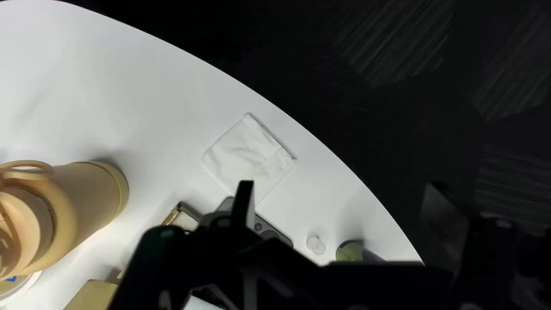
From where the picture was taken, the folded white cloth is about 50cm away.
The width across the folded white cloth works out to 12cm.
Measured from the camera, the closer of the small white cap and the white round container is the white round container.
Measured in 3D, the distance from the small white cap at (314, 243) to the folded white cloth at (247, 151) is 19cm.
